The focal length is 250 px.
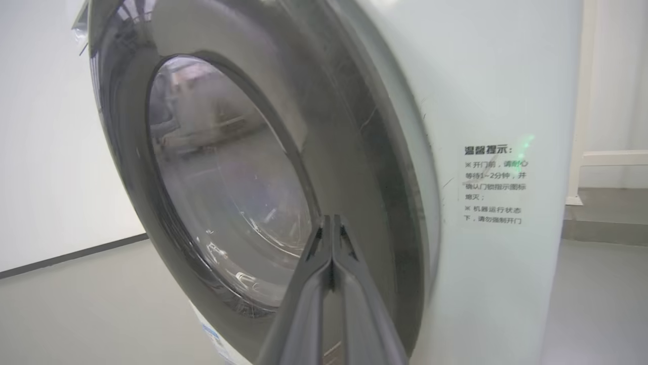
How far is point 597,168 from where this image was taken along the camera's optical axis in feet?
2.671

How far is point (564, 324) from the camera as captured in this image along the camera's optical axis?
52.3 centimetres

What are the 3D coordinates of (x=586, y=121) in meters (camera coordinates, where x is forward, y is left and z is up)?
(0.807, -0.905, 0.278)

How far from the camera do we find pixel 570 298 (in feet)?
1.909

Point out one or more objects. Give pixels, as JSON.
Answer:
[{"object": "sticker", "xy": [493, 184]}, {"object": "washing machine door", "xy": [228, 192]}]

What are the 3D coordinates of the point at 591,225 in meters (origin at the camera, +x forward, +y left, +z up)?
(0.788, -0.896, -0.075)

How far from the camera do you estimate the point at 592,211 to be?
774 mm

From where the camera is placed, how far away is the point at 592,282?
0.607 metres

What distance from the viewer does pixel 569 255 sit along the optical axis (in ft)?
2.302

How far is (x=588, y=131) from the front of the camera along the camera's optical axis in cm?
80.7

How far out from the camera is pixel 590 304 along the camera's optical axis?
21.82 inches
